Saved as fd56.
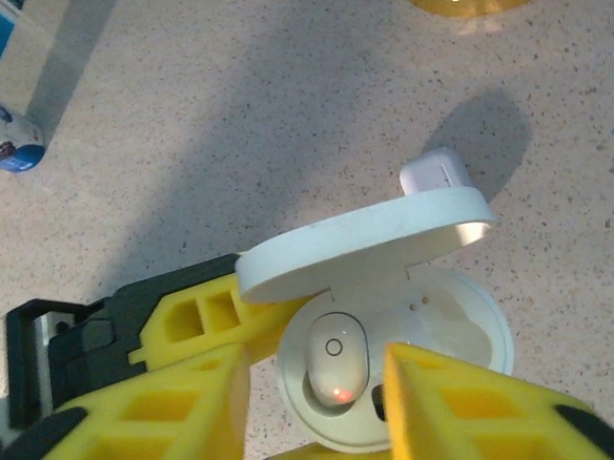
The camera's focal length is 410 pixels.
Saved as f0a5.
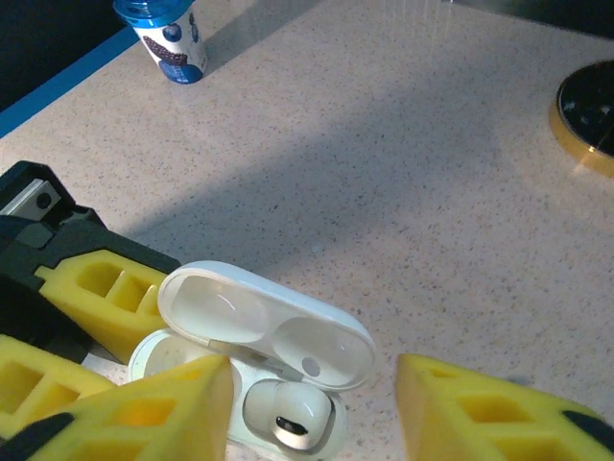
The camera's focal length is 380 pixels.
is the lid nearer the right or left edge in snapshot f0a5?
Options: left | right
left

